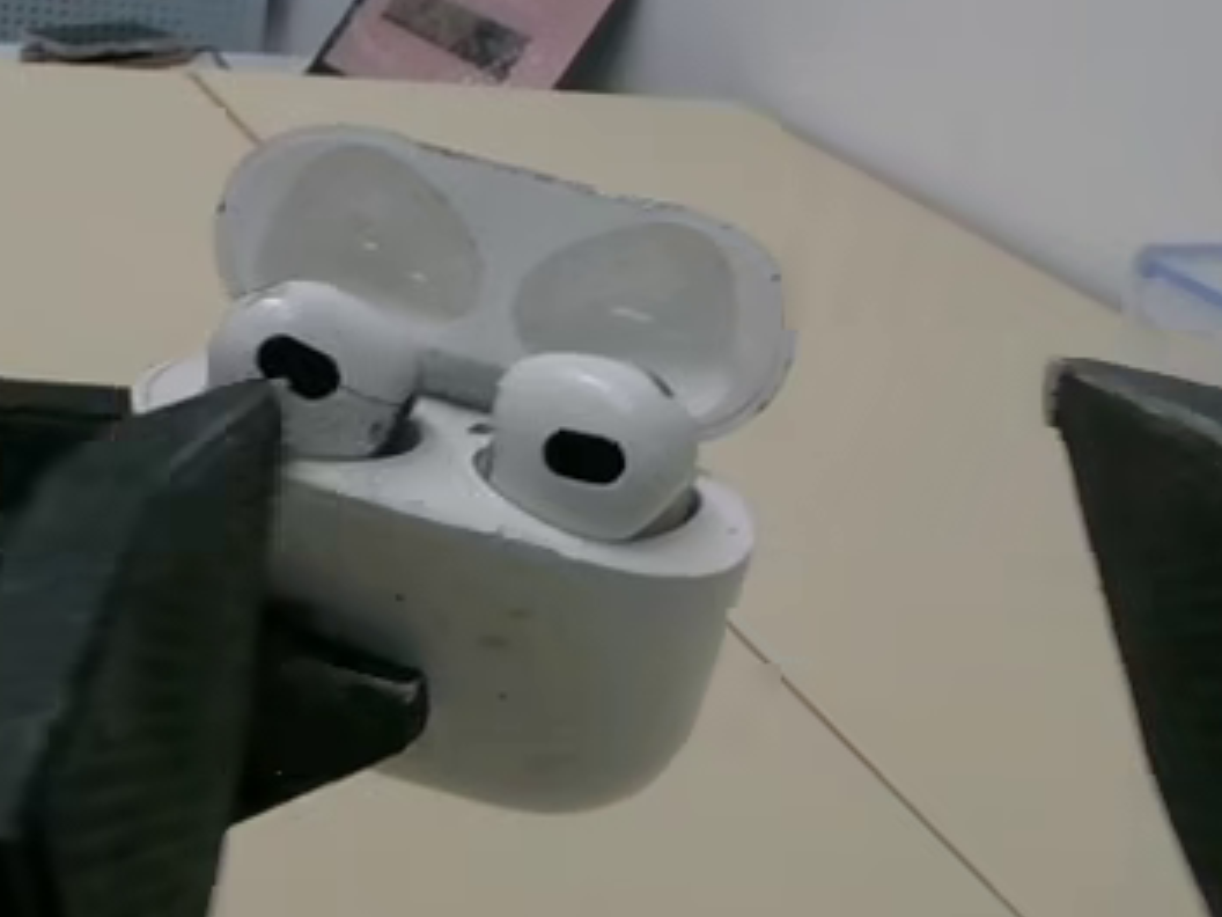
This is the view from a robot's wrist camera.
- Compute the depth of the case lid at (501, 258) in camera coordinates.
Options: 0.120 meters | 0.368 meters | 0.210 meters
- 0.120 meters
- Would the white earbud at (595, 446) make it through a 0.03 meters-wide passage?
Options: Yes | No
- Yes
- Say how far the white earbud at (595, 446) is from the case lid at (501, 258).
Options: 0.021 meters | 0.036 meters
- 0.021 meters
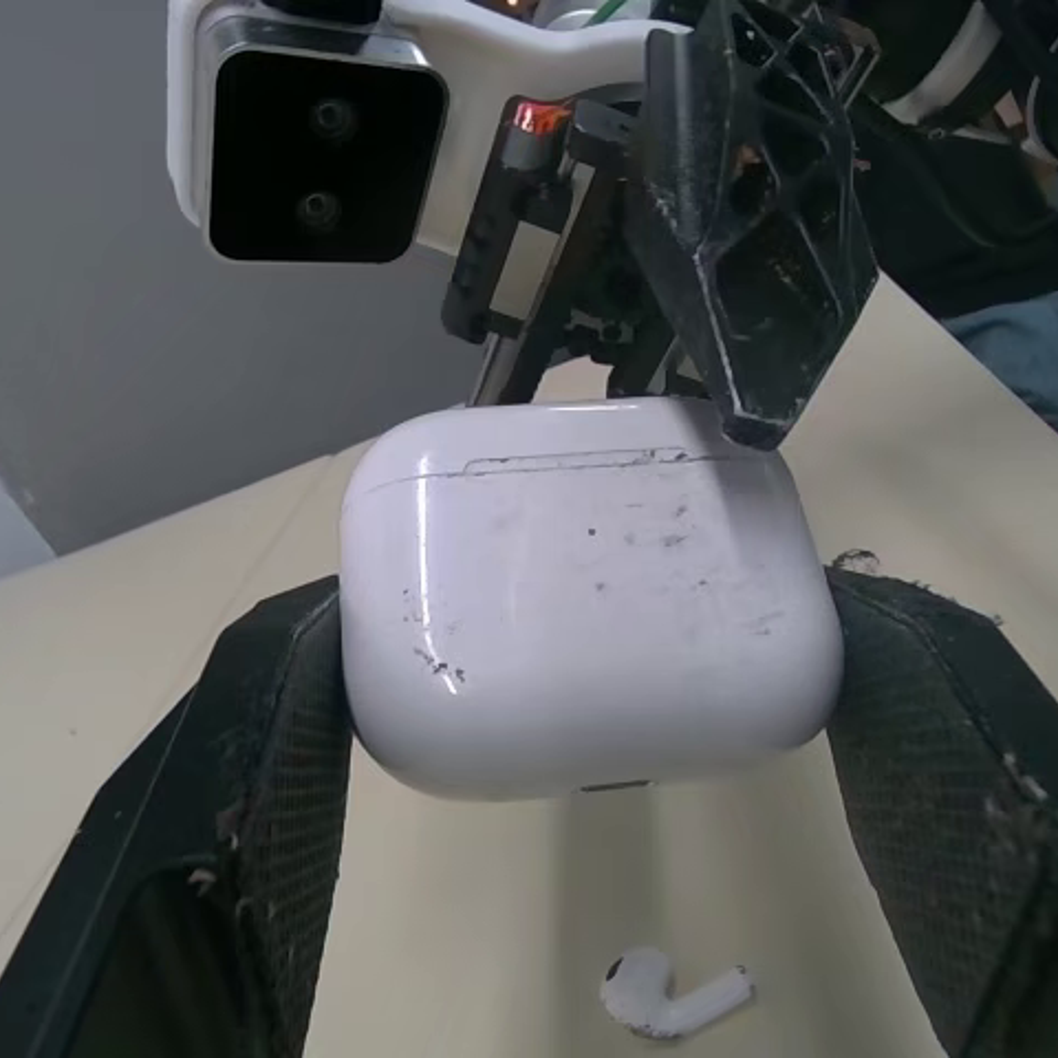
- Compute the depth of the small glossy white earbud case in camera coordinates.
Options: 0.400 meters | 0.141 meters | 0.237 meters | 0.083 meters
- 0.083 meters
- Would the small glossy white earbud case make it through a 0.1 meters-wide passage?
Options: No | Yes
- Yes
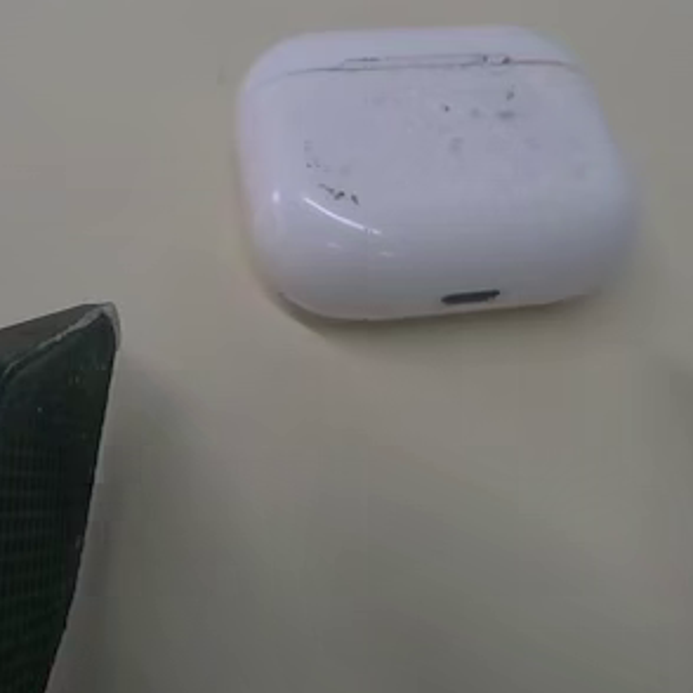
- Compute the depth of the small glossy white earbud case in camera coordinates.
Options: 0.108 meters | 0.184 meters
- 0.108 meters
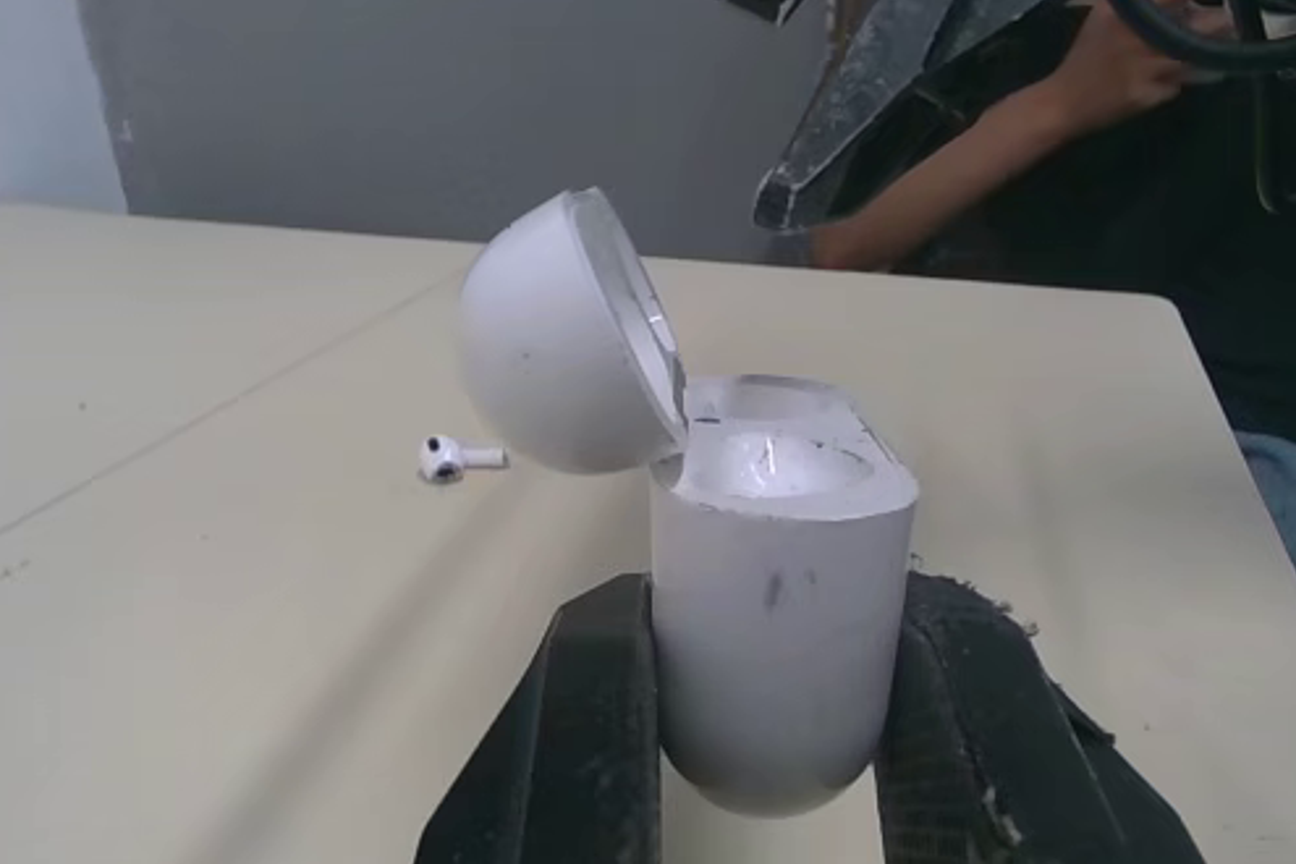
- Compute the depth of the lid in camera coordinates.
Options: 0.141 meters | 0.073 meters
- 0.073 meters
